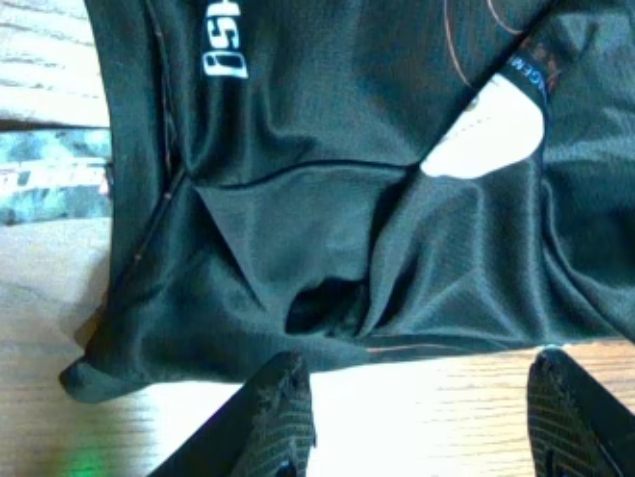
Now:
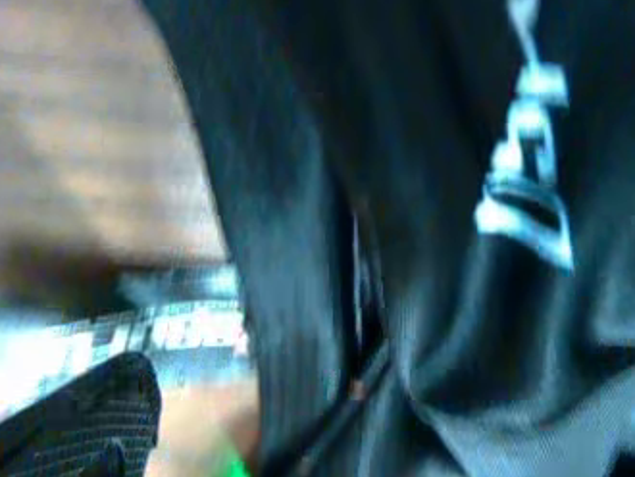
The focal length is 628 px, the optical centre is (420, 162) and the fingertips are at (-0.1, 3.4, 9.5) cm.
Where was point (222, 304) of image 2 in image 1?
[92, 161]
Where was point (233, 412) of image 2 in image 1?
[89, 259]
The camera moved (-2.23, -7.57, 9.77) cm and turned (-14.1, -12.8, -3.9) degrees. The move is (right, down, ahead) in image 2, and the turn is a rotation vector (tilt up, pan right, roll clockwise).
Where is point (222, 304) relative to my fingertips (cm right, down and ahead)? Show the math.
Same point in image 1: (92, 161)
Lens distortion: small
With the camera's turn undone = (92, 161) rotated by (14.1, 12.8, 3.9) degrees = (253, -7)
Disparity in y = -7 − 304 = -311 px
Pixels from centre = -7 − 162 = -169 px
Depth = (focal length × move down − pixels from centre × move ahead) / disparity = (628 × (-7.57) − (-169) × 9.77) / (-311) = (-4753.96 − (-1651.13)) / (-311) = -3102.83 / (-311) = 10.0 cm
Right of the camera = (x − centre x) × depth / focal length = (222 − 420) × 10.0 / 628 = -3.2 cm
Down from the camera = (y − centre y) × depth / focal length = (304 − 162) × 10.0 / 628 = 2.3 cm
Offset = (right, down, depth) − fingertips = (-3.2, 2.3, 10.0) − (-0.1, 3.4, 9.5) = (-3.1, -1.1, 0.5) cm
If I closed now, would that point be between the fingertips? maybe
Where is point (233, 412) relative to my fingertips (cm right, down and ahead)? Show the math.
Same point in image 1: (89, 259)
Lens distortion: small
With the camera's turn undone = (89, 259) rotated by (14.1, 12.8, 3.9) degrees = (253, 85)
Disparity in y = 85 − 412 = -327 px
Pixels from centre = 85 − 162 = -77 px
Depth = (focal length × move down − pixels from centre × move ahead) / disparity = (628 × (-7.57) − (-77) × 9.77) / (-327) = (-4753.96 − (-752.29)) / (-327) = -4001.67 / (-327) = 12.2 cm
Right of the camera = (x − centre x) × depth / focal length = (233 − 420) × 12.2 / 628 = -3.6 cm
Down from the camera = (y − centre y) × depth / focal length = (412 − 162) × 12.2 / 628 = 4.9 cm
Offset = (right, down, depth) − fingertips = (-3.6, 4.9, 12.2) − (-0.1, 3.4, 9.5) = (-3.5, 1.5, 2.7) cm
If I closed now, would that point be between the fingertips? no
